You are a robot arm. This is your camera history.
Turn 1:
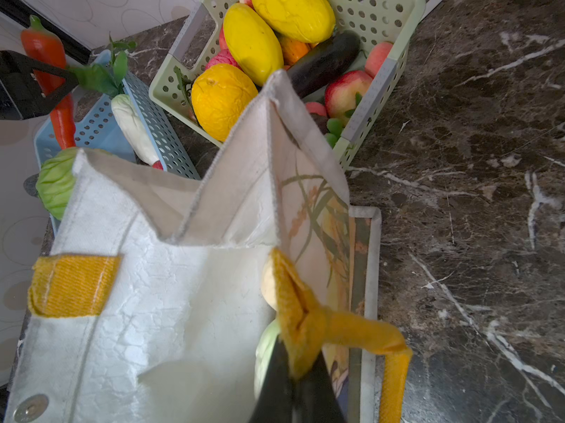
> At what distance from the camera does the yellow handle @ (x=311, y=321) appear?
0.073 meters.
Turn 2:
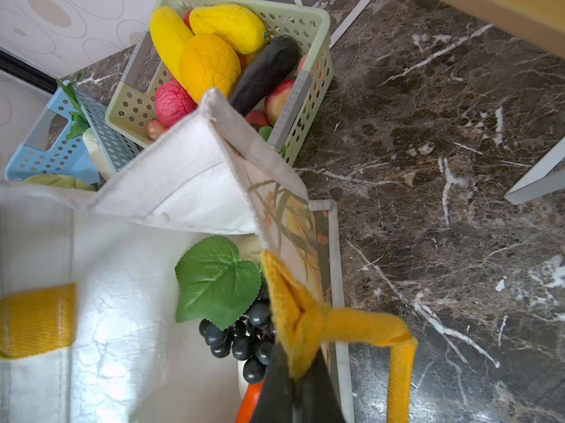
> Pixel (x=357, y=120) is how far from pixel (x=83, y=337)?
approx 0.322 meters
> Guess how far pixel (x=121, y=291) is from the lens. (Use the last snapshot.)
Pixel (x=121, y=291) sits about 0.178 meters away.
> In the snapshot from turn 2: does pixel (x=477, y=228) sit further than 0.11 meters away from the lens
Yes
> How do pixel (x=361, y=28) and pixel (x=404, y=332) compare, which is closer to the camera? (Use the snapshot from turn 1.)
Pixel (x=404, y=332) is nearer the lens.
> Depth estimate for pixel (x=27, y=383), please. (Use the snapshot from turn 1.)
0.172 meters from the camera.
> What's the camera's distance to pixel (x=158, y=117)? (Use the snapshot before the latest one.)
Roughly 0.402 meters.
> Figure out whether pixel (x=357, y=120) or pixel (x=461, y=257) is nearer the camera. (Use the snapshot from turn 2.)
The nearer one is pixel (x=461, y=257).
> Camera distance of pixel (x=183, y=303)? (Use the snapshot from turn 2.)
It's roughly 0.213 meters from the lens.
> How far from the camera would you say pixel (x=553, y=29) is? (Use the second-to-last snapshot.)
About 0.228 meters.
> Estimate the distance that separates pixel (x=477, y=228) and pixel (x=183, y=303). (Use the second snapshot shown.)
That's roughly 0.290 meters.
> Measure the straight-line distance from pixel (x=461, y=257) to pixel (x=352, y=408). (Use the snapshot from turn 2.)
Close to 0.188 meters.
